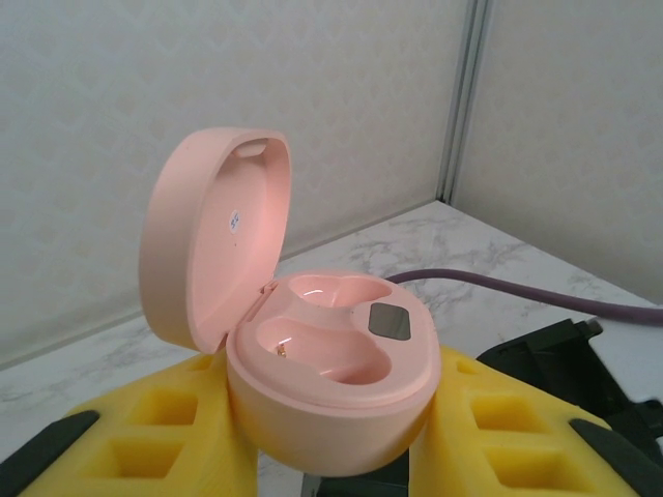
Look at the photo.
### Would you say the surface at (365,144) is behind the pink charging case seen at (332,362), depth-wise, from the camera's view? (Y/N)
Y

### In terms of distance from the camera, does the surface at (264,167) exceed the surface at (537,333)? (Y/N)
N

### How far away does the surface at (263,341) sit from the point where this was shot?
7 cm

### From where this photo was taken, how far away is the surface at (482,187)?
92 cm

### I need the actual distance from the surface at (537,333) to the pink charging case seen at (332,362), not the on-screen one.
17 cm

